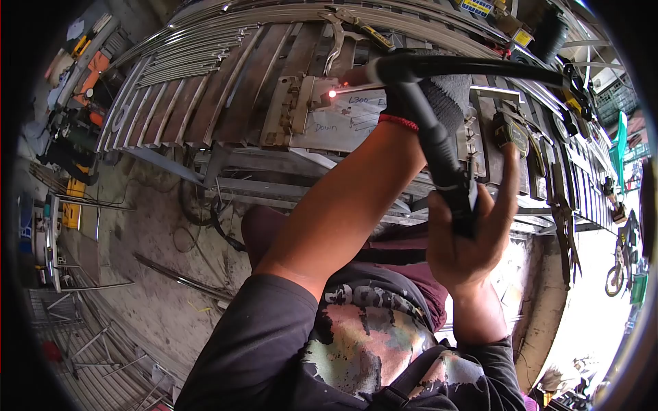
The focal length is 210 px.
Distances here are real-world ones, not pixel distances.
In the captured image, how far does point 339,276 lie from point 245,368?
0.956ft

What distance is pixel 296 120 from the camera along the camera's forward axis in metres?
0.28

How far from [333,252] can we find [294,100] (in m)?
0.23

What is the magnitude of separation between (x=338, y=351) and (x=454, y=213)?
0.21m

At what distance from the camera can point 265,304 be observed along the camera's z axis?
0.688 feet

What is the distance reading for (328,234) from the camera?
0.737 feet

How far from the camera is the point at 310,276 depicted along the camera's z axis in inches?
10.14

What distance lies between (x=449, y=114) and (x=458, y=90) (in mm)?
35

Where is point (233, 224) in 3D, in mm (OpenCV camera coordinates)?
(-592, 82, 1146)

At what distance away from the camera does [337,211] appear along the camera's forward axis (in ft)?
0.70

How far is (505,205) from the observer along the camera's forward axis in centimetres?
12.6

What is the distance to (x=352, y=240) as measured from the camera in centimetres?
23.4

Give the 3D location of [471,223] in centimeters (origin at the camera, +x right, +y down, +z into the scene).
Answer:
(13.9, 1.4, 18.1)

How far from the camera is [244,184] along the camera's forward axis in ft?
3.72

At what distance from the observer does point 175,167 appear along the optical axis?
2.766ft

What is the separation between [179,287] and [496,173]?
5.569ft

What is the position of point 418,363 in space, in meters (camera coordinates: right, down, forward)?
(0.106, 0.192, 0.198)

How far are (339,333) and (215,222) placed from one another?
3.165 feet
